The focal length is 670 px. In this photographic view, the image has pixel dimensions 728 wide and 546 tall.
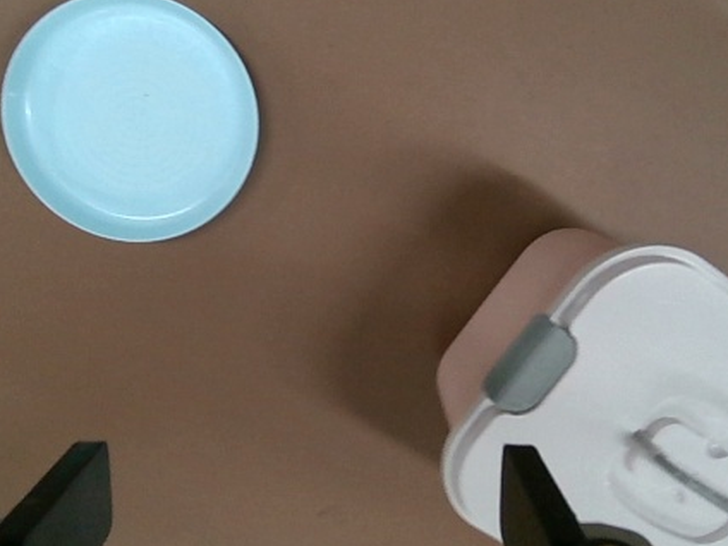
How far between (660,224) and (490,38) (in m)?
0.224

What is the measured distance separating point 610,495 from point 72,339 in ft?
1.423

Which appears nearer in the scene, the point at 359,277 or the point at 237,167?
the point at 237,167

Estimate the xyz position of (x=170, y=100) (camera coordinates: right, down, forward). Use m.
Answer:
(-0.146, -0.131, 0.493)

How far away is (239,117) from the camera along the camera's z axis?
1.635 feet

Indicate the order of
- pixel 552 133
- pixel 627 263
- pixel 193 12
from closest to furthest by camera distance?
1. pixel 627 263
2. pixel 193 12
3. pixel 552 133

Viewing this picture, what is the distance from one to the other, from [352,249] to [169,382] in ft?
0.642

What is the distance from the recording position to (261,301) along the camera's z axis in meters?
0.562

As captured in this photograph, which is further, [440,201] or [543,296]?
[440,201]

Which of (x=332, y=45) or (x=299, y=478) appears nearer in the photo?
(x=332, y=45)

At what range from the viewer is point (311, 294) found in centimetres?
56.5

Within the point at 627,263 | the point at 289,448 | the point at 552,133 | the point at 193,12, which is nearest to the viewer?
the point at 627,263

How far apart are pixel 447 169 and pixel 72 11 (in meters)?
0.306

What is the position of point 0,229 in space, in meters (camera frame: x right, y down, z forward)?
(-0.287, -0.035, 0.514)

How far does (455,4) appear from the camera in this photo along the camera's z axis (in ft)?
1.640

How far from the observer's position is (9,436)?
575 mm

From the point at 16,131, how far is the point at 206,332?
21.6 cm

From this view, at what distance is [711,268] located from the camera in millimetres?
433

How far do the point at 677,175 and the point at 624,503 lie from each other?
0.274 m

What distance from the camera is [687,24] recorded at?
0.527 meters

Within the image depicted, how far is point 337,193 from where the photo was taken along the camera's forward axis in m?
0.539

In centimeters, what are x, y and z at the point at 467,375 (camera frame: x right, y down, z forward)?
(7.8, 7.6, 50.9)

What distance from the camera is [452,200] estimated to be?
552 mm
